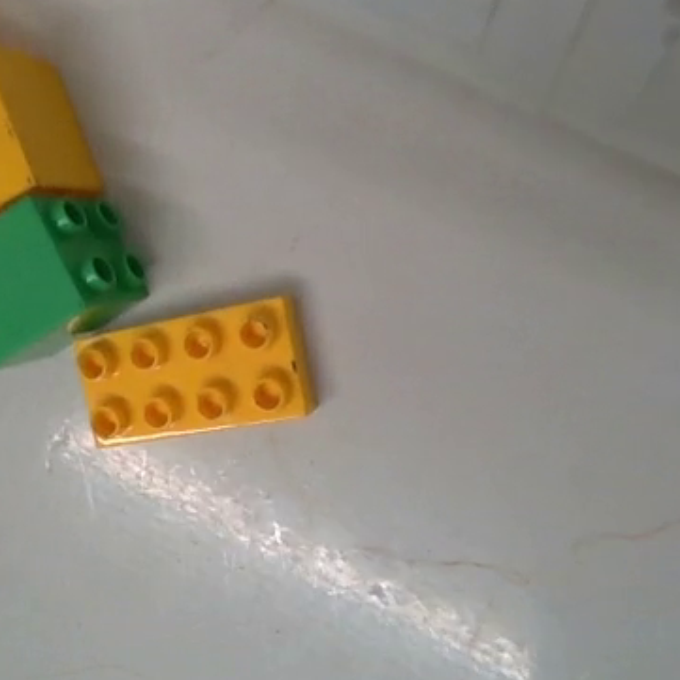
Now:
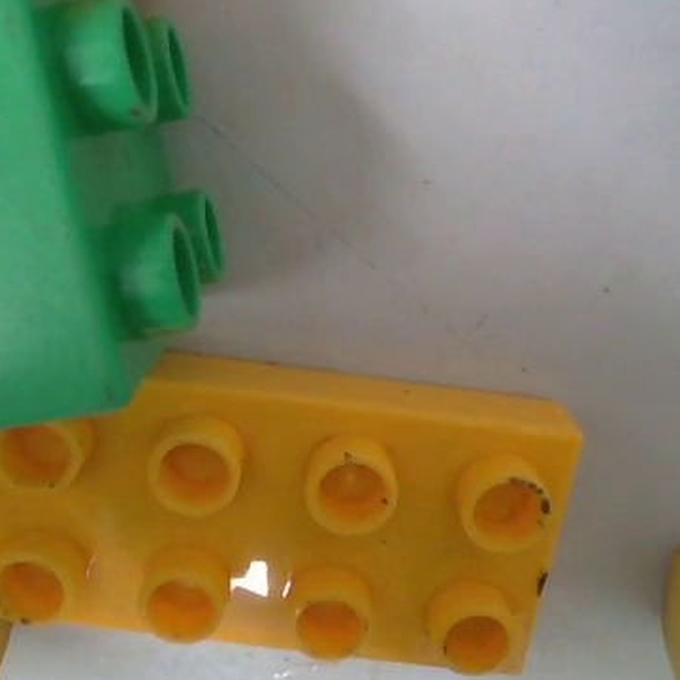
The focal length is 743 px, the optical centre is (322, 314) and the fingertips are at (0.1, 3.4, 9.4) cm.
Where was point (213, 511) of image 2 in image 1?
[155, 371]
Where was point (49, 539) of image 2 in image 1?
[105, 399]
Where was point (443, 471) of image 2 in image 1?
[229, 329]
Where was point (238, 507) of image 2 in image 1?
[163, 367]
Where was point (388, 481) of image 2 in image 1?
[209, 338]
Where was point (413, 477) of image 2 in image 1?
[220, 334]
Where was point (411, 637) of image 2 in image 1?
[244, 403]
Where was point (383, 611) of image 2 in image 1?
[227, 393]
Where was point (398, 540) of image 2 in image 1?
[222, 361]
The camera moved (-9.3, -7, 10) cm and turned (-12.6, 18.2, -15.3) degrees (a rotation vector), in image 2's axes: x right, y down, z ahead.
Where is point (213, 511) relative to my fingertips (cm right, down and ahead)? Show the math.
Same point in image 1: (155, 371)
Lens distortion: small
With the camera's turn undone = (155, 371) rotated by (12.6, -18.2, 15.3) degrees = (-112, 115)
Parallax in y = 115 - 511 = -396 px
Pixels from centre = 115 - 314 = -199 px
Depth = (focal length × move down - pixels from centre × move ahead) / parallax = (743 × (-7) - (-199) × 10) / (-396) = (-5201 - (-1990)) / (-396) = -3211 / (-396) = 8.1 cm
Right of the camera = (x - centre x) × depth / focal length = (213 - 322) × 8.1 / 743 = -1.2 cm
Down from the camera = (y - centre y) × depth / focal length = (511 - 314) × 8.1 / 743 = 2.1 cm
From the fingertips = (right, down, depth) - fingertips = (-1.2, 2.1, 8.1) - (0.1, 3.4, 9.4) = (-1.3, -1.3, -1.3) cm
Between the fingers? maybe
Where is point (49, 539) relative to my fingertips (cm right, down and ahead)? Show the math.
Same point in image 1: (105, 399)
Lens distortion: small
With the camera's turn undone = (105, 399) rotated by (12.6, -18.2, 15.3) degrees = (-184, 129)
Parallax in y = 129 - 539 = -410 px
Pixels from centre = 129 - 314 = -185 px
Depth = (focal length × move down - pixels from centre × move ahead) / parallax = (743 × (-7) - (-185) × 10) / (-410) = (-5201 - (-1850)) / (-410) = -3351 / (-410) = 8.2 cm
Right of the camera = (x - centre x) × depth / focal length = (49 - 322) × 8.2 / 743 = -3.0 cm
Down from the camera = (y - centre y) × depth / focal length = (539 - 314) × 8.2 / 743 = 2.5 cm
From the fingertips = (right, down, depth) - fingertips = (-3.0, 2.5, 8.2) - (0.1, 3.4, 9.4) = (-3.1, -0.9, -1.2) cm
Between the fingers? maybe
